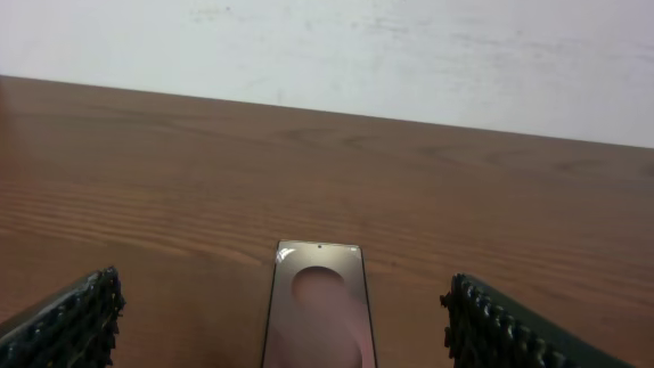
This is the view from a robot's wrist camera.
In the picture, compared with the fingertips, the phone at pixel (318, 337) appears lower.
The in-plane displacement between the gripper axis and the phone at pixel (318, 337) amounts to 2 centimetres to the right and 16 centimetres down.
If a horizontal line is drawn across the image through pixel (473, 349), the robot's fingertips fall above it.
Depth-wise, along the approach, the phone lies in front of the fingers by 11 centimetres.
